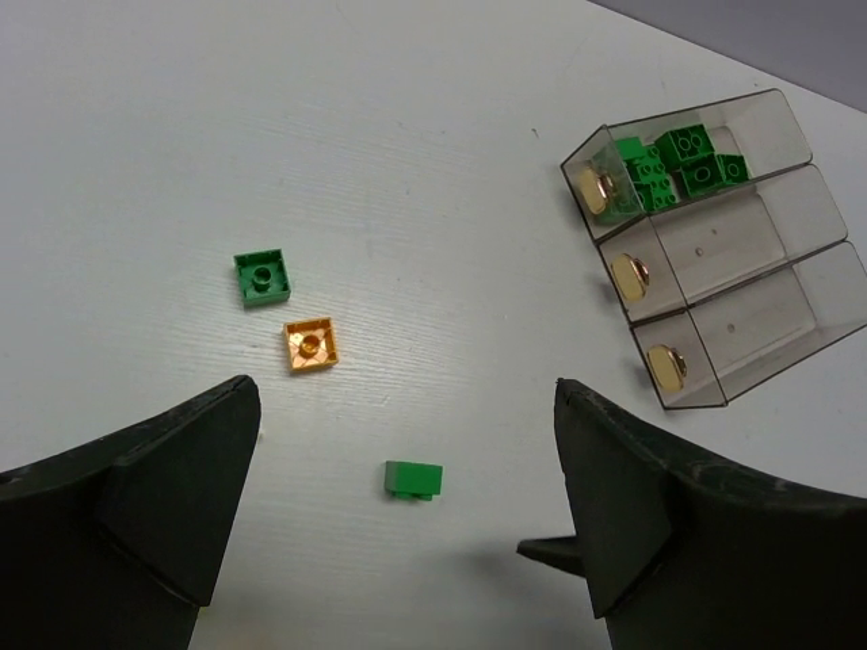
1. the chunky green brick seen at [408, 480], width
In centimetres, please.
2.3 cm
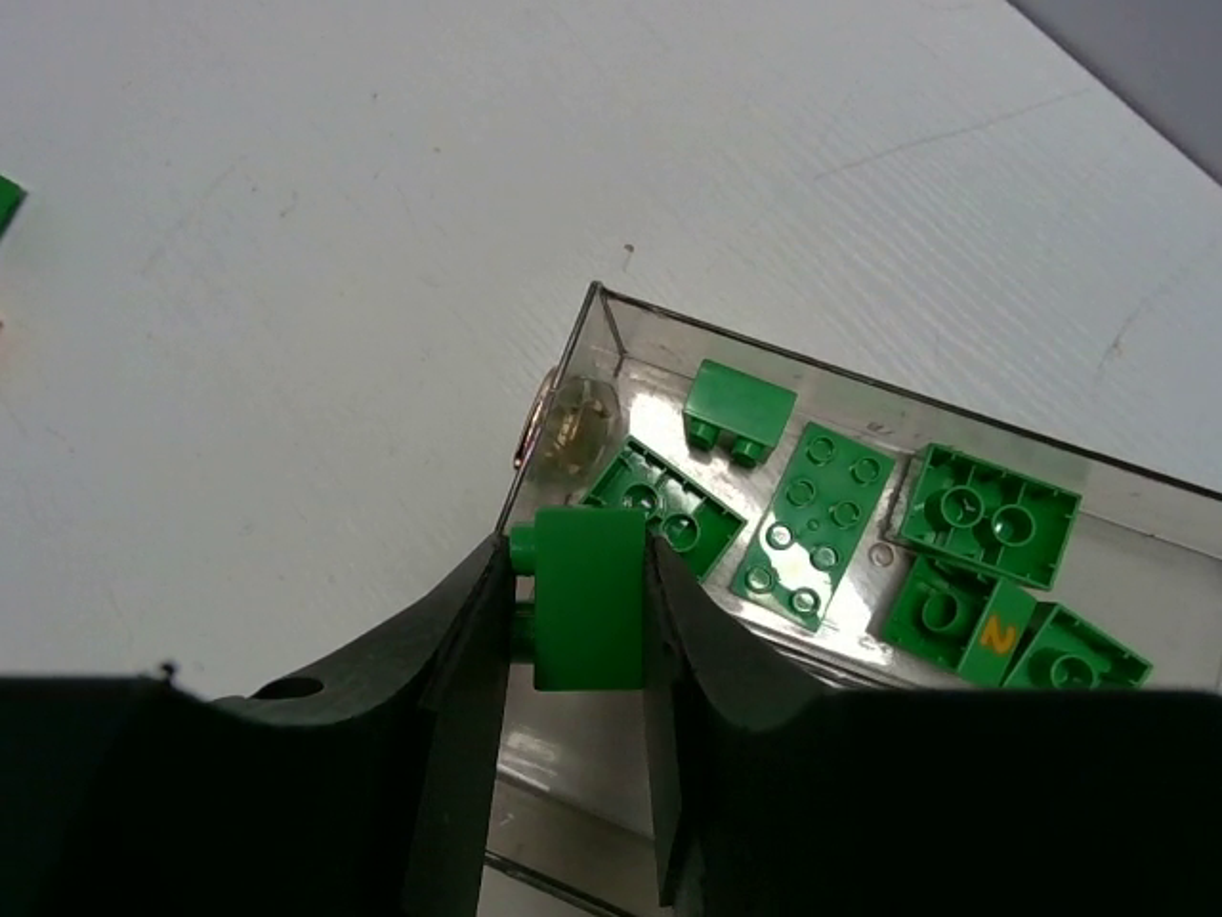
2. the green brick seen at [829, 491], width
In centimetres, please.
3.1 cm
